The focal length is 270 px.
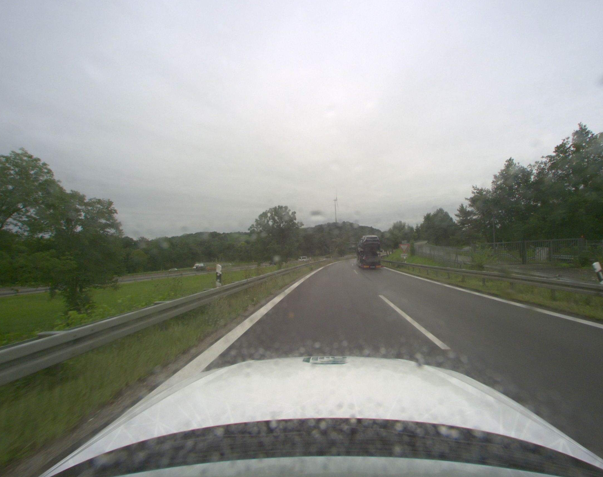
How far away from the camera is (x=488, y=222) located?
122 feet

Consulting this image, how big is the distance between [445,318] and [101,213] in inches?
1367

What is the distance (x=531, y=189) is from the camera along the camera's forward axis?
33497 mm

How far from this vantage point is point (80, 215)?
31490mm

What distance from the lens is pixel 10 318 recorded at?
35669mm

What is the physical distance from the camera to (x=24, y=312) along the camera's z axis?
39079 mm

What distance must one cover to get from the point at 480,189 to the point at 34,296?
275 feet

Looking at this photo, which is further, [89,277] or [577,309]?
[89,277]

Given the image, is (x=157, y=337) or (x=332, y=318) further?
(x=332, y=318)

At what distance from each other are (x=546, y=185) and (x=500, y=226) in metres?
8.31

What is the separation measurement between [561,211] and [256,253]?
44.7m

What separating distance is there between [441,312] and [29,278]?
25.6 m

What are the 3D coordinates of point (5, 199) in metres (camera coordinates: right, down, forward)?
(-19.11, -2.46, 19.19)

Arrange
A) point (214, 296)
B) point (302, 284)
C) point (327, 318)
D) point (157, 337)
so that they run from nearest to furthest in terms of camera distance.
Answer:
point (157, 337) → point (327, 318) → point (214, 296) → point (302, 284)

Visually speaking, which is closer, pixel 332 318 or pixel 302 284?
pixel 332 318

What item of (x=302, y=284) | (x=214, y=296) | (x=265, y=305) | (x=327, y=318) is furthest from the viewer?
(x=302, y=284)

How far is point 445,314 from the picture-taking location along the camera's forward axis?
6.64 m

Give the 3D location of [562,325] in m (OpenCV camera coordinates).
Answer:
(5.68, 1.86, 5.37)

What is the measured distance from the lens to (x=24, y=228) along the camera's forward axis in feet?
74.8

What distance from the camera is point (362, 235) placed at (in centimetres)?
3267

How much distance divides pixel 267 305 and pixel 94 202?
32.6 m

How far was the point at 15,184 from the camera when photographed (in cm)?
2008

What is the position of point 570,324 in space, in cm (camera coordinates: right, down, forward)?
(592, 186, 541)
